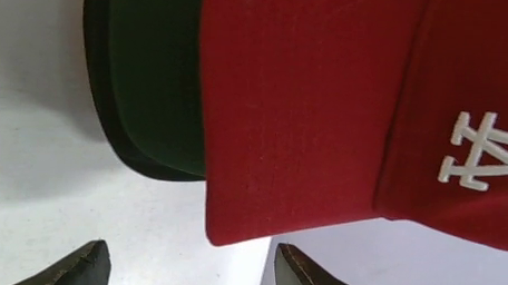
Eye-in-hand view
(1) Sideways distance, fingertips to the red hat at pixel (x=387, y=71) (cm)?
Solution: Right: 7.5 centimetres
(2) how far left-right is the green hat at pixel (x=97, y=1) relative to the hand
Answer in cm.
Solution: Left: 4.4 centimetres
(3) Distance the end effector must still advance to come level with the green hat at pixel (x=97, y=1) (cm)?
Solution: Roughly 11.1 centimetres
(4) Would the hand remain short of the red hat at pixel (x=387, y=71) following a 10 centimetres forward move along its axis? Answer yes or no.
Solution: No
